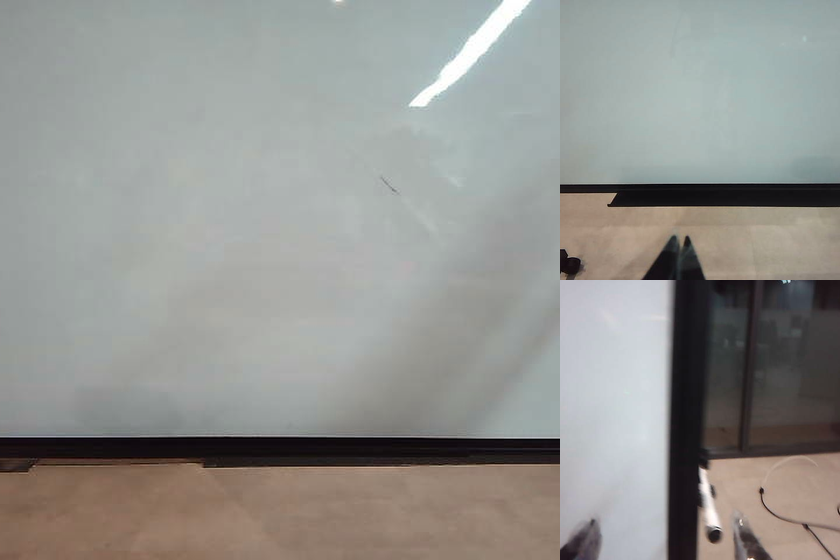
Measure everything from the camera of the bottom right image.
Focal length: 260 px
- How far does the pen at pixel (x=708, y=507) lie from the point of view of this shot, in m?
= 0.30
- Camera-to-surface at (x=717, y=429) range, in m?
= 2.14
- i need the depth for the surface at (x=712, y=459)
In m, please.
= 2.21
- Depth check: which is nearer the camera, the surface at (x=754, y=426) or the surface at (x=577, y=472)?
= surface at (x=577, y=472)
